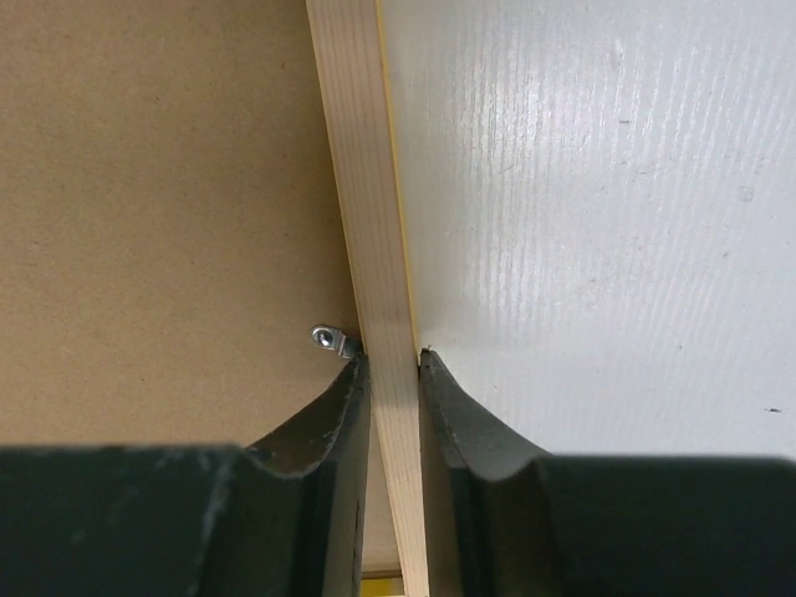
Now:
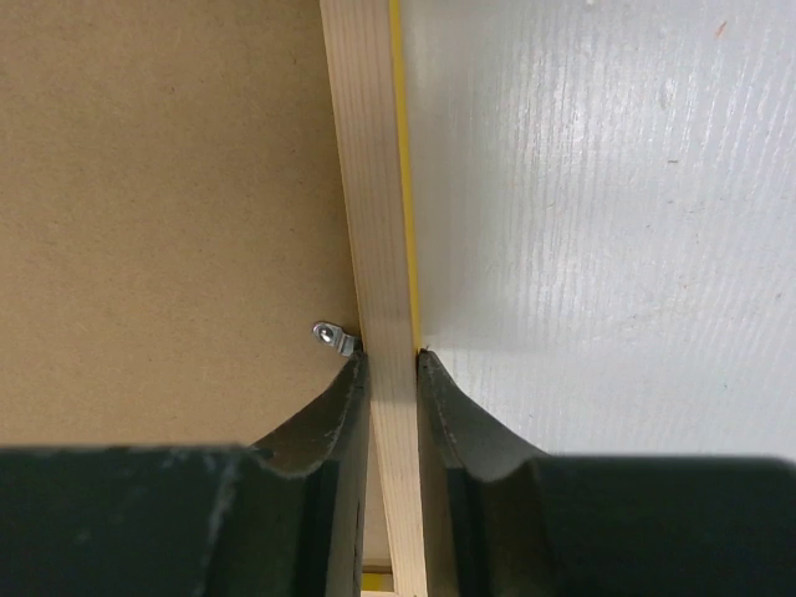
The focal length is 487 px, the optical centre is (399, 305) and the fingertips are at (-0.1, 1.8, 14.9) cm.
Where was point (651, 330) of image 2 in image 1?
[609, 292]
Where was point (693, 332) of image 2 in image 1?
[648, 294]
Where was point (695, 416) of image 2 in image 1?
[653, 378]
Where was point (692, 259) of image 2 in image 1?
[645, 220]
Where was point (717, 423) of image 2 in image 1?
[673, 385]
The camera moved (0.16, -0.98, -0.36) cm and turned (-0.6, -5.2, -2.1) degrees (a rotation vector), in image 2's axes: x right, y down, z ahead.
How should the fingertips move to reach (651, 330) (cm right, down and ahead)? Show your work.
Same point in image 1: (609, 292)
Lens distortion: small
With the camera's turn undone = (609, 292) rotated by (0.6, 5.2, 2.1) degrees = (664, 295)
Disparity in y = 295 − 330 = -35 px
Pixels from centre = 295 − 305 = -10 px
Depth = (focal length × move down − pixels from centre × move ahead) / disparity = (487 × (-0.98) − (-10) × (-0.36)) / (-35) = (-477.26 − 3.6) / (-35) = -480.86 / (-35) = 13.7 cm
Right of the camera = (x − centre x) × depth / focal length = (651 − 399) × 13.7 / 487 = 7.1 cm
Down from the camera = (y − centre y) × depth / focal length = (330 − 305) × 13.7 / 487 = 0.7 cm
From the fingertips = (right, down, depth) − fingertips = (7.1, 0.7, 13.7) − (-0.1, 1.8, 14.9) = (7.2, -1.1, -1.2) cm
Between the fingers? no
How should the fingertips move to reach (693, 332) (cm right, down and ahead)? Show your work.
Same point in image 1: (648, 294)
Lens distortion: small
With the camera's turn undone = (648, 294) rotated by (0.6, 5.2, 2.1) degrees = (707, 299)
Disparity in y = 299 − 332 = -33 px
Pixels from centre = 299 − 305 = -6 px
Depth = (focal length × move down − pixels from centre × move ahead) / disparity = (487 × (-0.98) − (-6) × (-0.36)) / (-33) = (-477.26 − 2.16) / (-33) = -479.42 / (-33) = 14.5 cm
Right of the camera = (x − centre x) × depth / focal length = (693 − 399) × 14.5 / 487 = 8.8 cm
Down from the camera = (y − centre y) × depth / focal length = (332 − 305) × 14.5 / 487 = 0.8 cm
From the fingertips = (right, down, depth) − fingertips = (8.8, 0.8, 14.5) − (-0.1, 1.8, 14.9) = (8.9, -1.0, -0.4) cm
Between the fingers? no
